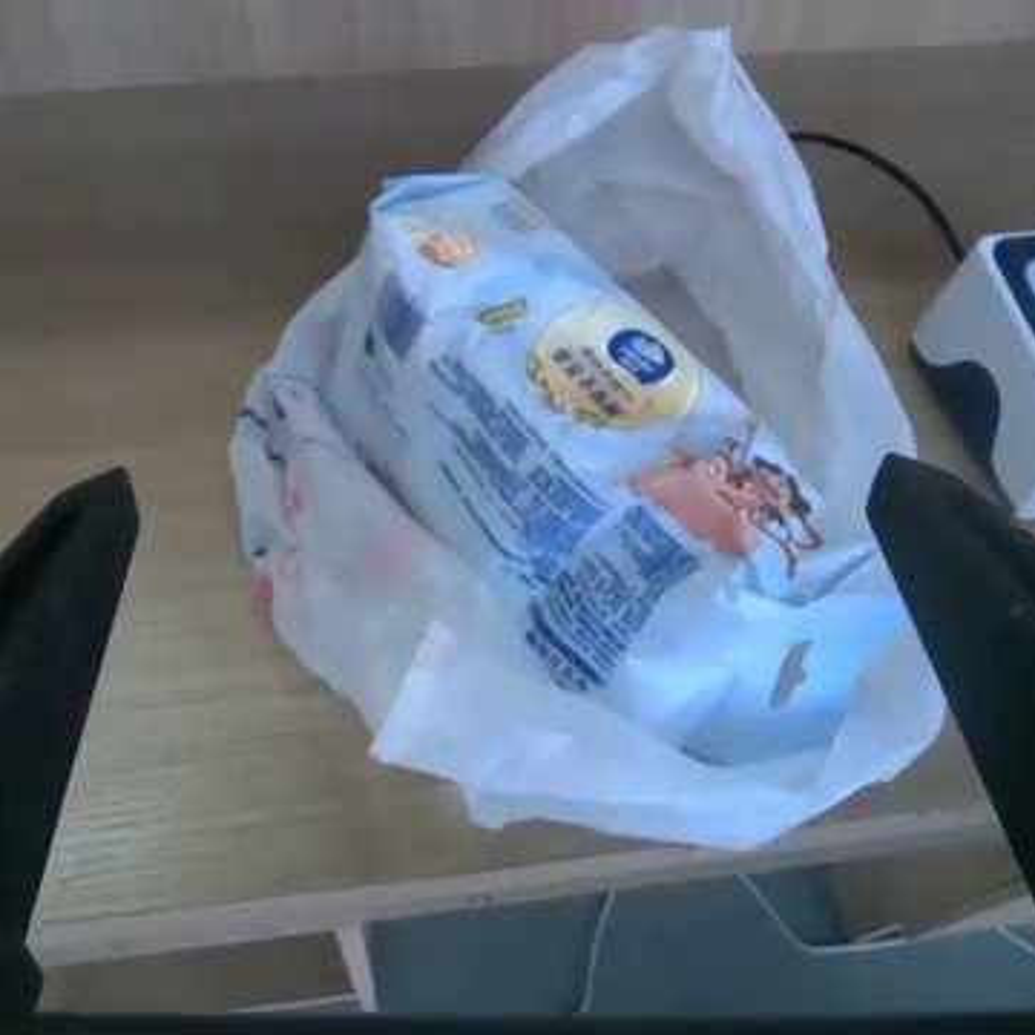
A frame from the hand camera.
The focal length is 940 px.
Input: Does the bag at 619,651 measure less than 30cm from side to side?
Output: yes
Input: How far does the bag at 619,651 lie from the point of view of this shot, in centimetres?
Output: I'd say 28.4cm.
